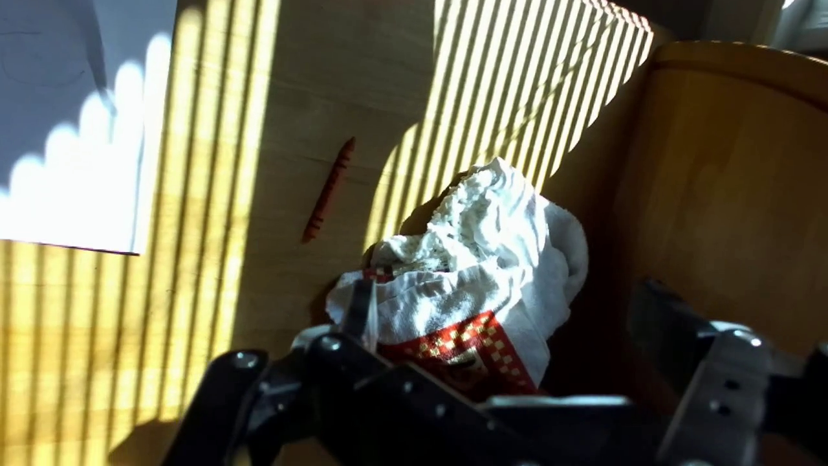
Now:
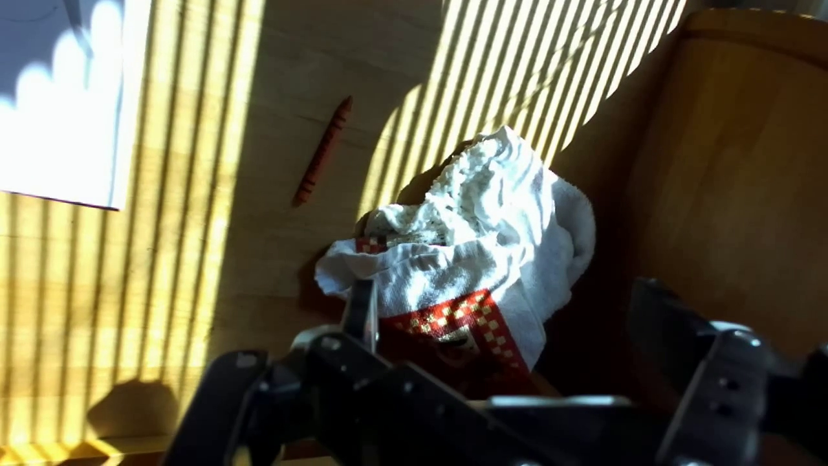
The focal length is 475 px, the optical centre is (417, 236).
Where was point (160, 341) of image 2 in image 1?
[178, 380]
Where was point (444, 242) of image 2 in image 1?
[447, 268]
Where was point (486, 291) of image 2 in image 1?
[490, 313]
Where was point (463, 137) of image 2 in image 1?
[458, 169]
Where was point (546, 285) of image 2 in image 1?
[546, 304]
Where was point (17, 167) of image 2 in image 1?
[45, 219]
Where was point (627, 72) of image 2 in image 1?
[605, 102]
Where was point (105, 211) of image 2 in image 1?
[126, 256]
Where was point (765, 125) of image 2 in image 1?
[735, 145]
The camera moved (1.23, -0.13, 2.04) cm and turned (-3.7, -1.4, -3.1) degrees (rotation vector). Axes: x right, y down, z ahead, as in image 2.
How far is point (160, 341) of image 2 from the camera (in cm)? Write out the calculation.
Match in image 1: (178, 380)
Lens distortion: small
Without the rotation = (178, 380) rotated by (3.7, 1.4, 3.1) degrees = (190, 333)
Shift in x = 190 − 160 = 30 px
Pixels from centre = 190 − 417 = -227 px
Depth = (focal length × move right − pixels from centre × move ahead) / shift = (475 × 1.23 − (-227) × 2.04) / 30 = (584.25 − (-463.08)) / 30 = 1047.33 / 30 = 34.9 cm
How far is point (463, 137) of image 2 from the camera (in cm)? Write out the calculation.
Match in image 1: (458, 169)
Lens distortion: small
Without the rotation = (458, 169) rotated by (3.7, 1.4, 3.1) degrees = (475, 140)
Shift in x = 475 − 463 = 12 px
Pixels from centre = 475 − 417 = 58 px
Depth = (focal length × move right − pixels from centre × move ahead) / shift = (475 × 1.23 − 58 × 2.04) / 12 = (584.25 − 118.32) / 12 = 465.93 / 12 = 38.8 cm
